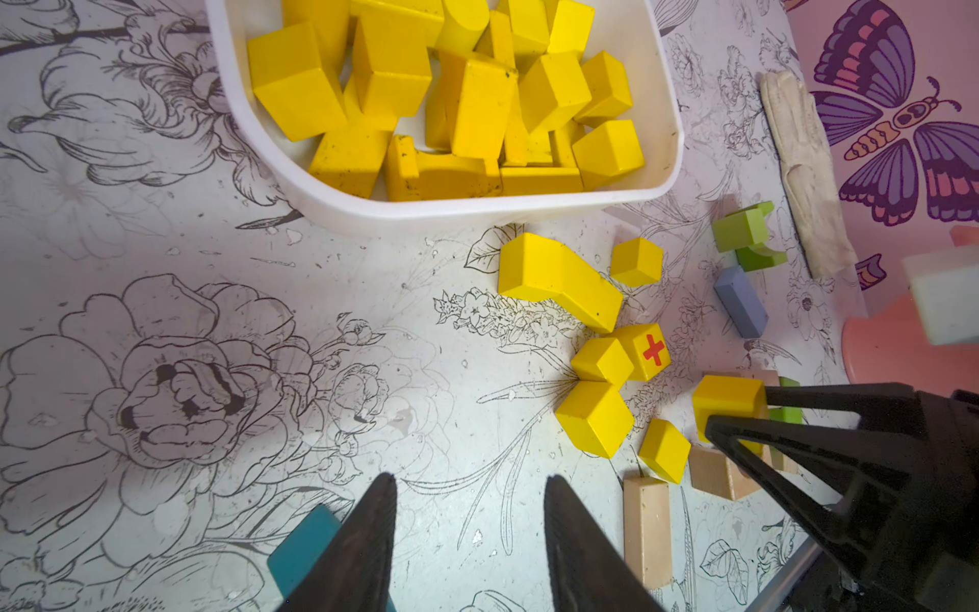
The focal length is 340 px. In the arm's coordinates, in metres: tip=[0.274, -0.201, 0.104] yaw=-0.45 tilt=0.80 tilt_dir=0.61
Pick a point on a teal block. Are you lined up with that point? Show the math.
Teal block: at (293, 557)
Where the gripper would land if lowered vertically: (391, 440)
Gap right in the picture ≈ -0.041 m
Gap up in the picture ≈ -0.041 m
Picture right, in the arm's axes = (cos(yaw), sin(yaw)) = (cos(-0.45), sin(-0.45)) = (0.900, -0.435)
Picture up, in the arm's axes = (-sin(yaw), cos(yaw)) = (0.435, 0.900)
Move = gap right × picture right + gap up × picture up = -0.041 × (0.900, -0.435) + (-0.041) × (0.435, 0.900) = (-0.055, -0.019) m
New position = tip + move = (0.274, -0.201) + (-0.055, -0.019) = (0.219, -0.220) m
Length of the move = √((-0.055)² + (-0.019)²) = 0.058 m
Lined up (within 0.02 m)? 0.058 ≥ 0.02, so no
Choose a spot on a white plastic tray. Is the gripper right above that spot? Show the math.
White plastic tray: at (623, 30)
Where the gripper would land if lowered vertically: (391, 440)
Gap right in the picture ≈ 0.134 m
Gap up in the picture ≈ 0.247 m
Picture right, in the arm's axes = (cos(yaw), sin(yaw)) = (cos(-0.45), sin(-0.45)) = (0.900, -0.435)
Picture up, in the arm's axes = (-sin(yaw), cos(yaw)) = (0.435, 0.900)
Move = gap right × picture right + gap up × picture up = 0.134 × (0.900, -0.435) + 0.247 × (0.435, 0.900) = (0.228, 0.164) m
New position = tip + move = (0.274, -0.201) + (0.228, 0.164) = (0.502, -0.037) m
Length of the move = √(0.228² + 0.164²) = 0.281 m
Lined up (within 0.02 m)? 0.281 ≥ 0.02, so no
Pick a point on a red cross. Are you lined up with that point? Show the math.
Red cross: at (658, 347)
Where the gripper would land if lowered vertically: (391, 440)
Gap right in the picture ≈ 0.172 m
Gap up in the picture ≈ 0.048 m
Picture right, in the arm's axes = (cos(yaw), sin(yaw)) = (cos(-0.45), sin(-0.45)) = (0.900, -0.435)
Picture up, in the arm's axes = (-sin(yaw), cos(yaw)) = (0.435, 0.900)
Move = gap right × picture right + gap up × picture up = 0.172 × (0.900, -0.435) + 0.048 × (0.435, 0.900) = (0.176, -0.032) m
New position = tip + move = (0.274, -0.201) + (0.176, -0.032) = (0.450, -0.233) m
Length of the move = √(0.176² + (-0.032)²) = 0.179 m
Lined up (within 0.02 m)? 0.179 ≥ 0.02, so no
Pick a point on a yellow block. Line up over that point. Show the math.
Yellow block: at (297, 87)
Where the gripper would land if lowered vertically: (391, 440)
Gap right in the picture ≈ -0.057 m
Gap up in the picture ≈ 0.143 m
Picture right, in the arm's axes = (cos(yaw), sin(yaw)) = (cos(-0.45), sin(-0.45)) = (0.900, -0.435)
Picture up, in the arm's axes = (-sin(yaw), cos(yaw)) = (0.435, 0.900)
Move = gap right × picture right + gap up × picture up = -0.057 × (0.900, -0.435) + 0.143 × (0.435, 0.900) = (0.011, 0.153) m
New position = tip + move = (0.274, -0.201) + (0.011, 0.153) = (0.285, -0.048) m
Length of the move = √(0.011² + 0.153²) = 0.153 m
Lined up already (within 0.02 m)? 0.153 ≥ 0.02, so no
